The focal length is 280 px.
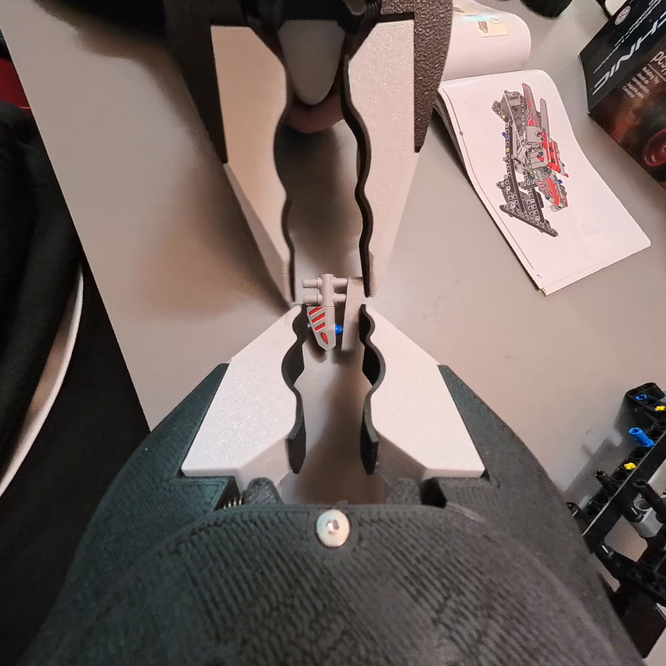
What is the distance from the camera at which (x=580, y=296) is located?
0.197 meters

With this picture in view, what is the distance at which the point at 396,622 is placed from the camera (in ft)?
0.131

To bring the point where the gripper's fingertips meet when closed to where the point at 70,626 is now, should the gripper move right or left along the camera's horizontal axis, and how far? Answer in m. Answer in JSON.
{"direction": "left", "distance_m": 0.039}

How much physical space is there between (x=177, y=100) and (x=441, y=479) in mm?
250

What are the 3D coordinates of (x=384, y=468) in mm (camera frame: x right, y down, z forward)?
(13, 35, 72)

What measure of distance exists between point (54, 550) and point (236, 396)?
17.7 centimetres

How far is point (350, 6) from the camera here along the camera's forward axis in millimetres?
97

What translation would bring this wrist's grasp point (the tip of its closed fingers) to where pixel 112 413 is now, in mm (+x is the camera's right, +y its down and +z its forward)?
(-139, 65, 23)

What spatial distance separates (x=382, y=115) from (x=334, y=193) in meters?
0.077

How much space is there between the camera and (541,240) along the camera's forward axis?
0.205 m

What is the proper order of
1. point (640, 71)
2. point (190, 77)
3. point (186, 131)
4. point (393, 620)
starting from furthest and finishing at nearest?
point (640, 71) > point (186, 131) > point (190, 77) > point (393, 620)

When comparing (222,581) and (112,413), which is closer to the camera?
(222,581)

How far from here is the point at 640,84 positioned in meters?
0.230

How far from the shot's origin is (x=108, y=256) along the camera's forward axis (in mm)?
144

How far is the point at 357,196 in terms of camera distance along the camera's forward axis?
0.411 feet

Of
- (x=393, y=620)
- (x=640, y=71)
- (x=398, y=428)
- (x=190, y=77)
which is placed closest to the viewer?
(x=393, y=620)

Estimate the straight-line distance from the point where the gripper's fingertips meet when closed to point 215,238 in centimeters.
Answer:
7.7

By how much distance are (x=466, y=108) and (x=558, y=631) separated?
281mm

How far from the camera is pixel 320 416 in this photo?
0.141 meters

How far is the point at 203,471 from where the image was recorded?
6.2 cm

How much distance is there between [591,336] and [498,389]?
3.40 inches

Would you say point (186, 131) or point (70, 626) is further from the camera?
point (186, 131)

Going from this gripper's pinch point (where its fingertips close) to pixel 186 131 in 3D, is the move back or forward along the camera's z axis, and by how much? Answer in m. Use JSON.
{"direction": "forward", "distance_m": 0.022}

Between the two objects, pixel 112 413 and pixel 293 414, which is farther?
pixel 112 413

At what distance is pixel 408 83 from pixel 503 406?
16.4 centimetres

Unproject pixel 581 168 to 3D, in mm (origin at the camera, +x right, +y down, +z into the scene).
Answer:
(211, -140, 237)

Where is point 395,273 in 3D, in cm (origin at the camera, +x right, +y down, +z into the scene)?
(3.9, -3.7, 17.4)
